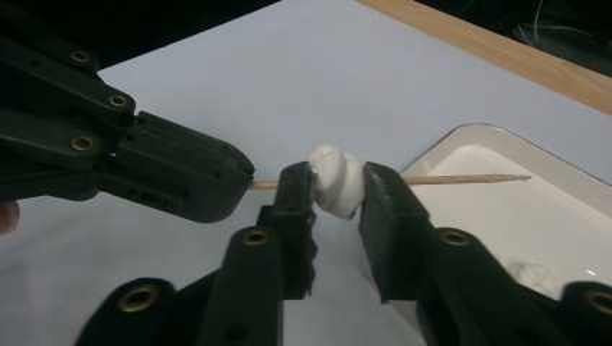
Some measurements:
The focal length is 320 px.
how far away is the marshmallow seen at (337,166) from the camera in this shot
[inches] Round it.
The marshmallow seen at (337,166) is at a depth of 4 inches.

